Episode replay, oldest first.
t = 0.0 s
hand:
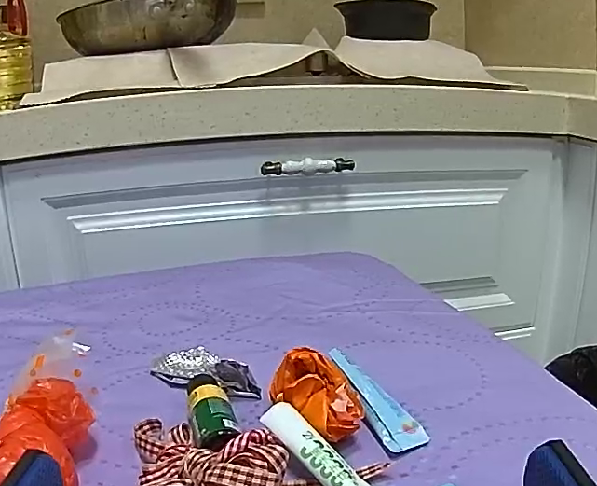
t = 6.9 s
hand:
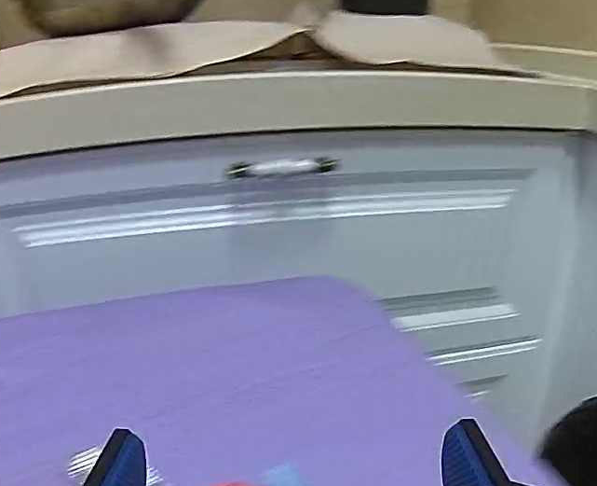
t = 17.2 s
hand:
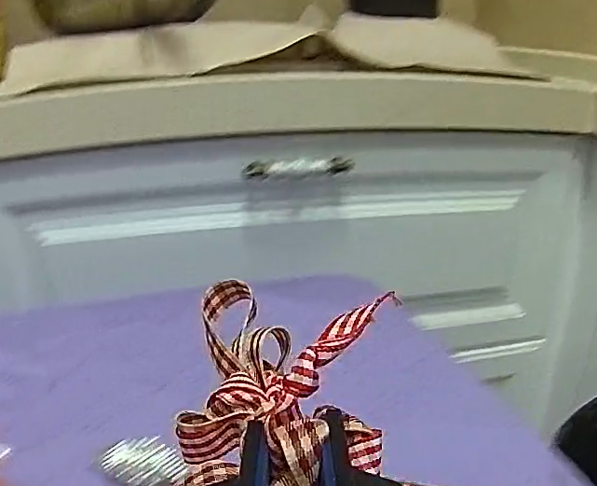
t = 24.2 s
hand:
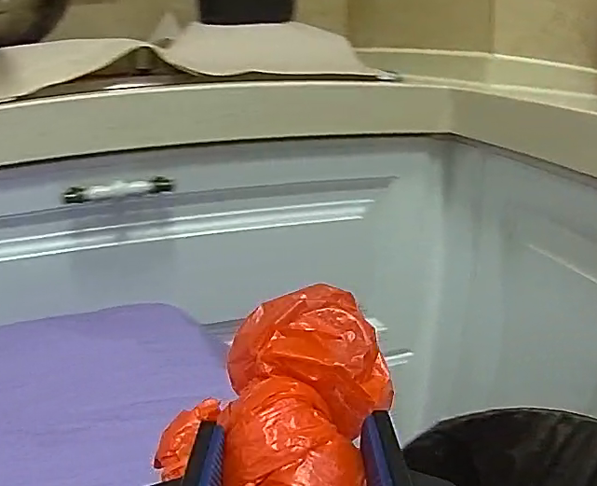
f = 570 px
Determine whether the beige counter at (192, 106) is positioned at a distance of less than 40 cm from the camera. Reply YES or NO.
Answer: NO
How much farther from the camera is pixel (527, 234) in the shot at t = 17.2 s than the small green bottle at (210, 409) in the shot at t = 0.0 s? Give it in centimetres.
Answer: 45.3 cm
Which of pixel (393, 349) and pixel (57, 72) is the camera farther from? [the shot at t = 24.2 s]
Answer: Pixel (393, 349)
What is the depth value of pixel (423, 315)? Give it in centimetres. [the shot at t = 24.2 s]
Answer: Around 79.6 cm
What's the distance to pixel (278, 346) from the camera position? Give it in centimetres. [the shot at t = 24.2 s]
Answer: Around 12.9 cm
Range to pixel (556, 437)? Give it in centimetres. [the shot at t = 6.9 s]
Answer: Around 40.3 cm
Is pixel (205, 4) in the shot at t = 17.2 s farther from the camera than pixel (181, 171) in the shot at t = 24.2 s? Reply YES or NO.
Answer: YES
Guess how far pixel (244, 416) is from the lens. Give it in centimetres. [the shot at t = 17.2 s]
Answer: Around 13.6 cm
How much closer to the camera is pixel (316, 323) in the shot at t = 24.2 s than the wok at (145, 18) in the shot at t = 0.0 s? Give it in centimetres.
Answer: 66.8 cm
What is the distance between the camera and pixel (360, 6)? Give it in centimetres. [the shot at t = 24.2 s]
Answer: Around 112.8 cm
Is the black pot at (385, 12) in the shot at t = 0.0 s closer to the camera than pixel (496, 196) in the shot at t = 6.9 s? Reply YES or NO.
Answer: NO
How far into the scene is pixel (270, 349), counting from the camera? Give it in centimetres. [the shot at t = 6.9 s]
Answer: Around 39.3 cm
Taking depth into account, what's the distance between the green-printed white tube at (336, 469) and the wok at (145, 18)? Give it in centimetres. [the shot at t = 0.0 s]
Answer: Around 75.7 cm
